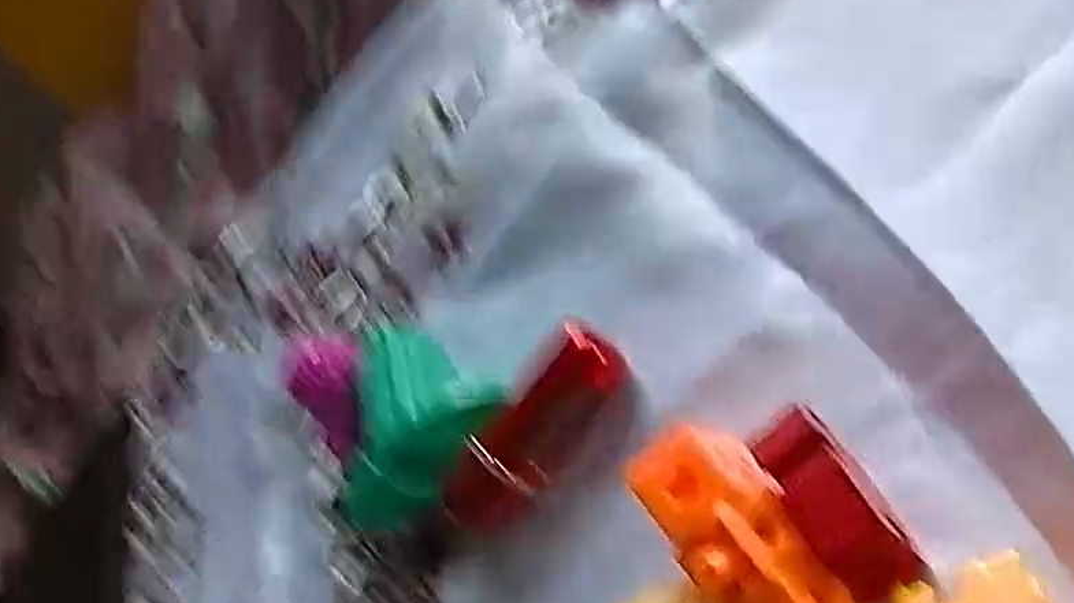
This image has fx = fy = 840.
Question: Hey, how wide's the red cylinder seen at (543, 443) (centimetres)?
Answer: Around 2.5 centimetres, I'd say.

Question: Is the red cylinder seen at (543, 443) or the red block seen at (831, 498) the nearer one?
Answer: Looks like the red block.

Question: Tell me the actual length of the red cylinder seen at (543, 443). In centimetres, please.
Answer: Approximately 7.5 centimetres.

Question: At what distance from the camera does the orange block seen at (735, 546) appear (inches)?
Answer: It's roughly 7.0 inches from the lens.

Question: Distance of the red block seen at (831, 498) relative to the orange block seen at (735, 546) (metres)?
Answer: They're about 0.023 metres apart.

